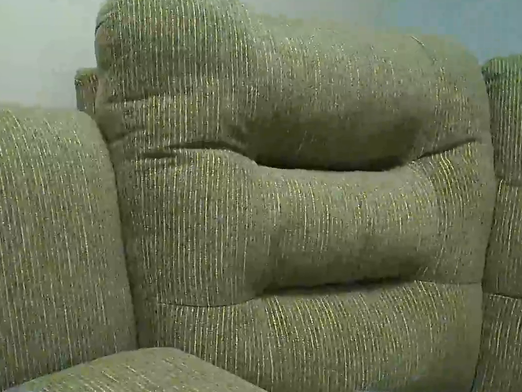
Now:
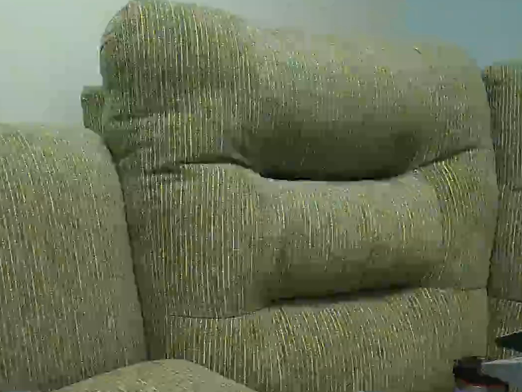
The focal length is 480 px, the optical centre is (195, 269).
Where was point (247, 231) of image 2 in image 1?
[241, 218]
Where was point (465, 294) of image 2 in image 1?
[460, 289]
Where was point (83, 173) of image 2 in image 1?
[75, 155]
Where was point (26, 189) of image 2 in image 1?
[16, 169]
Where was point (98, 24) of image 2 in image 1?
[94, 4]
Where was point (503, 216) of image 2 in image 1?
[500, 211]
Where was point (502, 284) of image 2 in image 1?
[498, 280]
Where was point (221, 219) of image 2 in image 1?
[215, 206]
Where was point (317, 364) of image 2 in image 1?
[309, 355]
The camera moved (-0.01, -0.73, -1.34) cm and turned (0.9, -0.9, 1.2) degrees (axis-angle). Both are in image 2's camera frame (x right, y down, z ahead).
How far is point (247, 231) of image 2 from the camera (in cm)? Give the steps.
Match in image 1: (241, 218)
Lens distortion: small
Corrected for the turn = (241, 218) rotated by (-0.9, 0.9, -1.2) degrees = (248, 225)
Disparity in y = 225 - 231 = -6 px, too small to triangulate
Depth by eye ≈ 70.3 cm
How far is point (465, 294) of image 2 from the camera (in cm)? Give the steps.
Match in image 1: (460, 289)
Lens distortion: too large to triangulate
Depth by eye ≈ 82.9 cm
